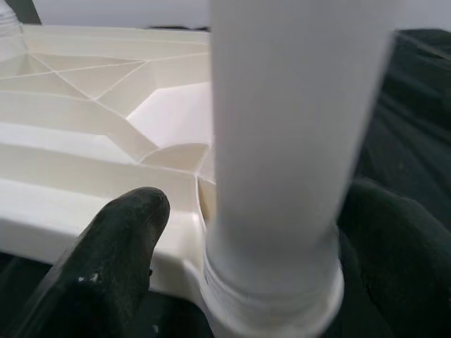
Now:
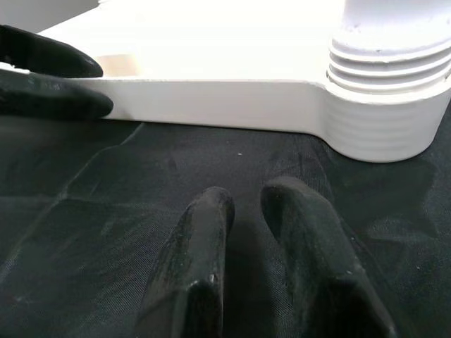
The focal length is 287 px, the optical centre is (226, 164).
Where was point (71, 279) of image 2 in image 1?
out of view
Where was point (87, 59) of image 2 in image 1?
out of view
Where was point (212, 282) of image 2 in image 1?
on the gripper
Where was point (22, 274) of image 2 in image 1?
out of view
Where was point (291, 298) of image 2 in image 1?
on the gripper
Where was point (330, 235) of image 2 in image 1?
on the gripper
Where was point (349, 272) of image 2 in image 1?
on the gripper
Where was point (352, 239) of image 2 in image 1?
on the gripper
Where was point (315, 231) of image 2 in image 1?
on the gripper
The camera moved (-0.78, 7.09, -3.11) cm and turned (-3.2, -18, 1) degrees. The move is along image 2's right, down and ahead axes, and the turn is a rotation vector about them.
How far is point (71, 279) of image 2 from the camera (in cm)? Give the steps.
Match in image 1: out of view, so can't triangulate
Estimated depth ≈ 11.3 cm
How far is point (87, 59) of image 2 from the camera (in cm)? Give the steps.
Match in image 1: out of view, so can't triangulate
Estimated depth ≈ 20.9 cm
